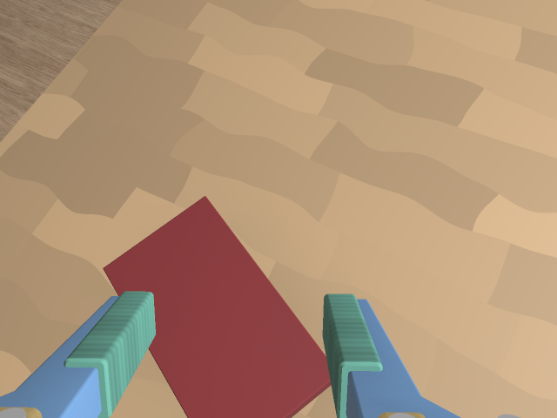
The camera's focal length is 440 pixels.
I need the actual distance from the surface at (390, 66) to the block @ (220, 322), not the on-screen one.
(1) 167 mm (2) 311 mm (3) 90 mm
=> (1) 167 mm
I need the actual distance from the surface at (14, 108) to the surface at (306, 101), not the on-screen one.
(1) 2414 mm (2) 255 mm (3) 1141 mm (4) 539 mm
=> (3) 1141 mm
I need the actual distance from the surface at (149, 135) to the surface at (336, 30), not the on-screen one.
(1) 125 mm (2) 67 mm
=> (1) 125 mm
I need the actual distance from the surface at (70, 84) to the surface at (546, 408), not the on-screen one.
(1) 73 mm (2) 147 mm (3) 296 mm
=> (3) 296 mm
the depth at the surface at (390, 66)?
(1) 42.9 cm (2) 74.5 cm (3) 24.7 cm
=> (3) 24.7 cm
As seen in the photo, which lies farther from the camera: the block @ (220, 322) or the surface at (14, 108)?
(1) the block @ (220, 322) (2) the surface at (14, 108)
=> (2) the surface at (14, 108)
